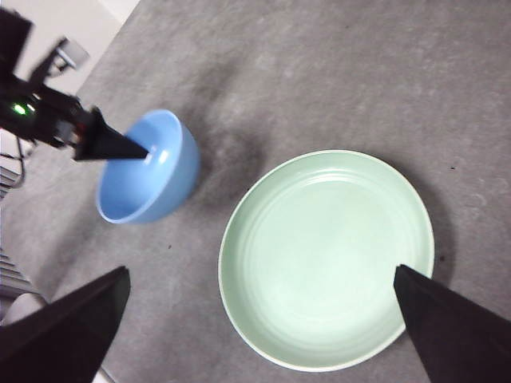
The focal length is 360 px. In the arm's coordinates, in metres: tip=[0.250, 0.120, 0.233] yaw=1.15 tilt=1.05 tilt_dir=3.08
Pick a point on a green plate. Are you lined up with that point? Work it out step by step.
Green plate: pixel (318, 237)
Going straight down, the gripper lands at: (404, 361)
Offset right in the image: about -0.054 m
Offset up in the image: about 0.109 m
Image right, in the arm's axes = (cos(yaw), sin(yaw)) = (cos(1.15), sin(1.15)) = (0.408, 0.913)
Image up, in the arm's axes = (-sin(yaw), cos(yaw)) = (-0.913, 0.408)
Move = offset right * image right + offset up * image up = -0.054 * (0.408, 0.913) + 0.109 * (-0.913, 0.408) = (-0.122, -0.005) m
Goal = tip + move = (0.250, 0.120) + (-0.122, -0.005) = (0.128, 0.115) m
Length of the move = sqrt((-0.122)^2 + (-0.005)^2) = 0.122 m
Lined up (within 0.02 m)? 0.122 >= 0.02, so no
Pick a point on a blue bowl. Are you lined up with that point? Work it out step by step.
Blue bowl: pixel (140, 191)
Going straight down, the gripper lands at: (404, 361)
Offset right in the image: about -0.274 m
Offset up in the image: about 0.210 m
Image right, in the arm's axes = (cos(yaw), sin(yaw)) = (cos(1.15), sin(1.15)) = (0.408, 0.913)
Image up, in the arm's axes = (-sin(yaw), cos(yaw)) = (-0.913, 0.408)
Move = offset right * image right + offset up * image up = -0.274 * (0.408, 0.913) + 0.210 * (-0.913, 0.408) = (-0.304, -0.164) m
Goal = tip + move = (0.250, 0.120) + (-0.304, -0.164) = (-0.054, -0.044) m
Length of the move = sqrt((-0.304)^2 + (-0.164)^2) = 0.345 m
Lined up (within 0.02 m)? 0.345 >= 0.02, so no
